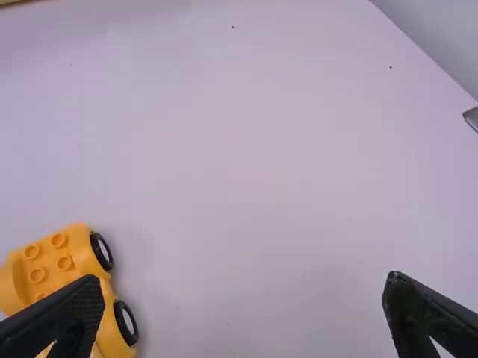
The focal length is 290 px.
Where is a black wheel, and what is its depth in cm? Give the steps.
Pixel: (123, 315)
Edges: (117, 300), (134, 343)
Apparent span = sqrt((134 - 117)^2 + (343 - 300)^2) = 46 px
True span ≈ 2.6 cm
Depth = focal length * true span / apparent span = 290 * 2.6 / 46 = 16.4 cm
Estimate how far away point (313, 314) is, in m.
0.193
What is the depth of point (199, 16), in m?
0.328
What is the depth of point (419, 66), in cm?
31.2
